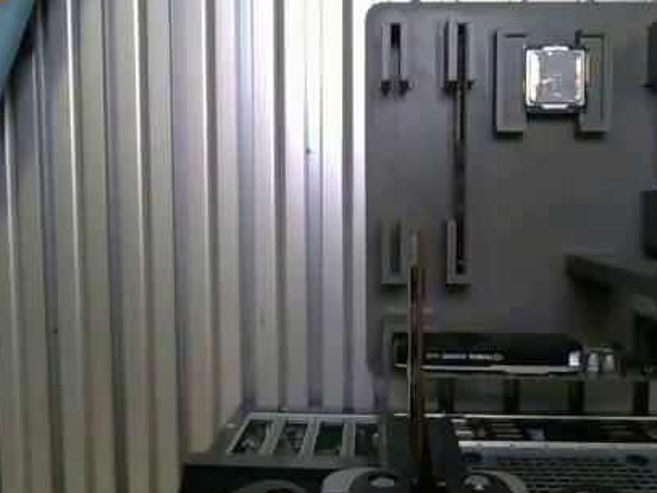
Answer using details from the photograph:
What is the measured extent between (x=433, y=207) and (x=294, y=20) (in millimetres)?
134

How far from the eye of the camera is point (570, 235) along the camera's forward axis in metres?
0.360

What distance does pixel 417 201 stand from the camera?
0.364 m

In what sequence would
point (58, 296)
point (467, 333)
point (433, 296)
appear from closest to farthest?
1. point (467, 333)
2. point (433, 296)
3. point (58, 296)

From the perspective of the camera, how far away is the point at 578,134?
0.355 m

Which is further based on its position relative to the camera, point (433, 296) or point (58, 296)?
point (58, 296)

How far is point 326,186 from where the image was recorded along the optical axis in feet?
1.229

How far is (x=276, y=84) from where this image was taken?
0.374m

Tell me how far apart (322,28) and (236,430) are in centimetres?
23.0

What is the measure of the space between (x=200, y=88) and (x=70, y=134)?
0.082 meters

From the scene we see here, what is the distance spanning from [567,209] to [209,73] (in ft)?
0.725

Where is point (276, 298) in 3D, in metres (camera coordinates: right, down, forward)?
(-0.030, 0.031, 0.380)

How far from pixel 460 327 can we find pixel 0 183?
283 mm

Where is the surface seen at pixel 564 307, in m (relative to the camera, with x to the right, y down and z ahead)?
(0.137, 0.036, 0.363)

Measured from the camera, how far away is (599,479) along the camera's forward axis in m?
0.281

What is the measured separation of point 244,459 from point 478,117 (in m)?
0.223

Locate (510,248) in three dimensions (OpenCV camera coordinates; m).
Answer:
(0.105, 0.001, 0.362)

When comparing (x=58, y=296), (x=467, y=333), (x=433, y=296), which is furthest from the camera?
(x=58, y=296)

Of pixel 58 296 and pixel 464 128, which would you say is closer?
pixel 464 128

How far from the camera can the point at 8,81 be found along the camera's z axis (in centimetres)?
38.4

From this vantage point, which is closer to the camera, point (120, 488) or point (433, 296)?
point (433, 296)

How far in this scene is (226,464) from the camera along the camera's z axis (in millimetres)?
252

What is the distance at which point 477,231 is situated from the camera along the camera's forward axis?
0.363 meters
